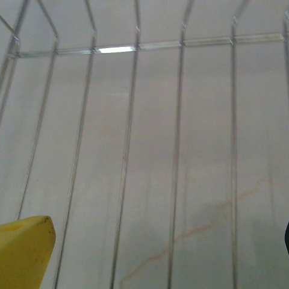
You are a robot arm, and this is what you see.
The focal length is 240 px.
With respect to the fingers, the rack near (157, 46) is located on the left.
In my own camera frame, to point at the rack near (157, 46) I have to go up.
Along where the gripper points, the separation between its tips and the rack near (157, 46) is 5.2 in.
